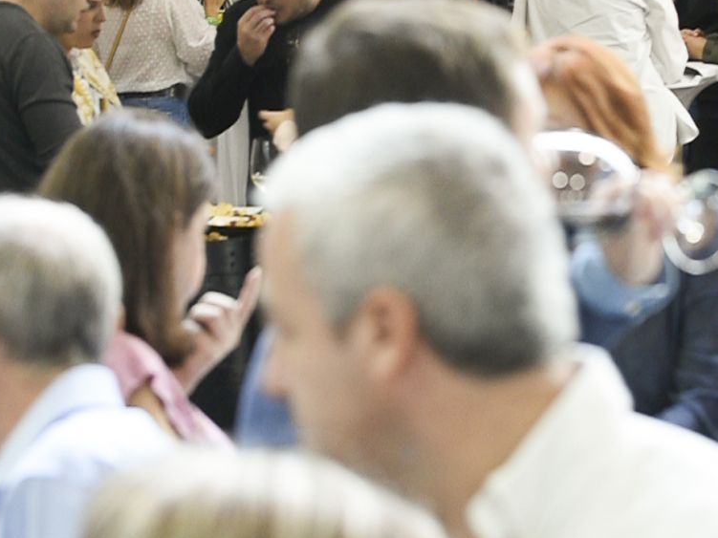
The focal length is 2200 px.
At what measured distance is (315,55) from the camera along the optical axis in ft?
6.73

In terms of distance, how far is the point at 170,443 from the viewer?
2331 mm

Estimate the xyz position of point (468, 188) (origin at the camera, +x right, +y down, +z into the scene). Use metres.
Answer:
(0.07, -0.05, 1.49)

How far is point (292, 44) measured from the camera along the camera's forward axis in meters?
5.51

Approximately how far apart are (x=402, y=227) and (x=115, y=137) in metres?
1.44

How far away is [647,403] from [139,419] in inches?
37.0

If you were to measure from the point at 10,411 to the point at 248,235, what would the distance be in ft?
10.3

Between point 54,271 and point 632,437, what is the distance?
0.93 m

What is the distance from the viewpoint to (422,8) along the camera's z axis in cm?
200

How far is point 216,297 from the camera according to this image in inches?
121

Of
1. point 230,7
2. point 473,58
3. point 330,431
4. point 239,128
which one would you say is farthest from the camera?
point 239,128

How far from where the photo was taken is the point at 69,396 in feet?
7.56

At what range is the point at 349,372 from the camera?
4.97 feet

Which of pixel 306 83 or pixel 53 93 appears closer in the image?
pixel 306 83

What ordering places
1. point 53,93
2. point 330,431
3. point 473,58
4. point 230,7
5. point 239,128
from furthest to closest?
point 239,128 > point 230,7 > point 53,93 > point 473,58 > point 330,431

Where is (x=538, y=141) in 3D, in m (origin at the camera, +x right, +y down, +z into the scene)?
(0.18, -0.13, 2.18)

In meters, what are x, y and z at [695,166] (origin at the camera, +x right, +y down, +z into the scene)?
(1.23, -0.37, 7.98)

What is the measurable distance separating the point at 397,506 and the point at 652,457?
32 cm

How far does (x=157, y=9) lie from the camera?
21.8 ft

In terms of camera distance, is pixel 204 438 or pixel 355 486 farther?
pixel 204 438

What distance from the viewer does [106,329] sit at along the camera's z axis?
2.39 meters

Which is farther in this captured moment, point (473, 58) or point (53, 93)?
point (53, 93)

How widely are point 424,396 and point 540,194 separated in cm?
16
